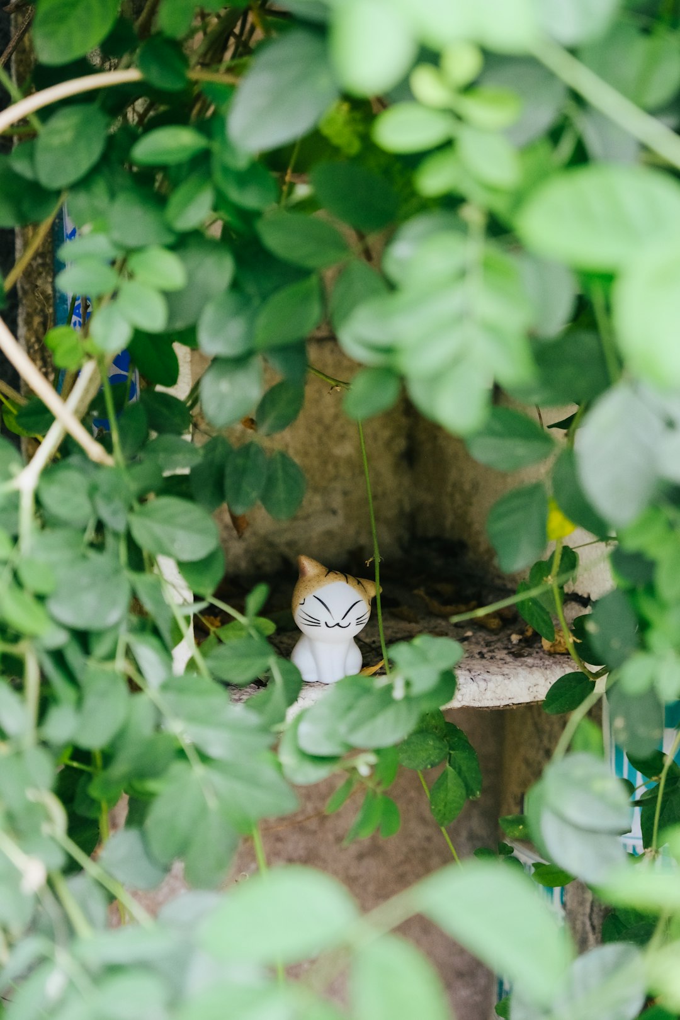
How wide does the cat figurine at (328,621) measure? Round it. Say it as you would aloud.
four centimetres
How far is the cat figurine at (328,621) to the green leaf at (271,918)? Round it. Say it as you would aloud.
thirty-two centimetres
What is the true length of the green leaf at (271,918), not its size in pixels? Round it. Say it as you would aloud.
four centimetres
I'd like the distance from the camera to the cat figurine at (328,621). Round it. Say it as you would aloud.
sixty centimetres
Find the depth of the vine stem at (375,546). Round it. Say it as you would aloud.
fifty-three centimetres
